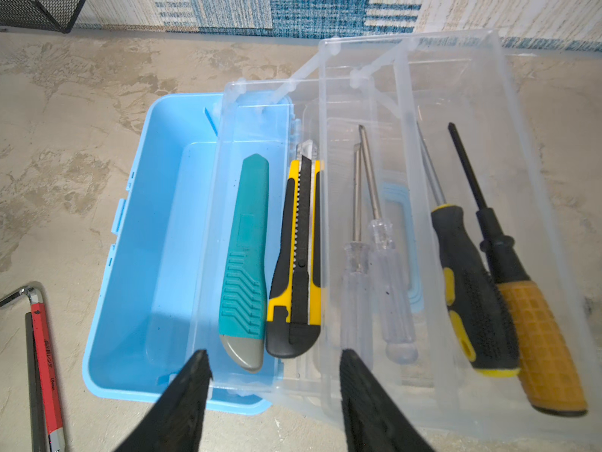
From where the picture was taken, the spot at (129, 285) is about 22.5 cm away.
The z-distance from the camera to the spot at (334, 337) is 14.3 cm.
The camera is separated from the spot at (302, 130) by 24.0 cm.
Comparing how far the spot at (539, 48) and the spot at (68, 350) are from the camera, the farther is the spot at (539, 48).
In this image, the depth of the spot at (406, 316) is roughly 14.4 cm.
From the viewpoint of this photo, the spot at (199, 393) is 8.1 cm away.
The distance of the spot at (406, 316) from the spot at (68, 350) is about 33.7 cm.
